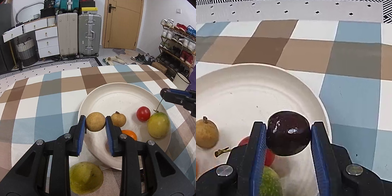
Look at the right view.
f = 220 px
point-to-point distance the dark purple fruit near (289, 133)–the spot at pixel (387, 195) = 6.4 centimeters.
depth order the spot at pixel (387, 195) vs the dark purple fruit near (289, 133) - farther = The dark purple fruit near (289, 133).
the spot at pixel (300, 167) depth from viewpoint = 18.3 centimeters.
the spot at pixel (385, 27) distance to camera = 29.1 centimeters.
viewer distance to the spot at pixel (316, 152) = 9.9 centimeters.
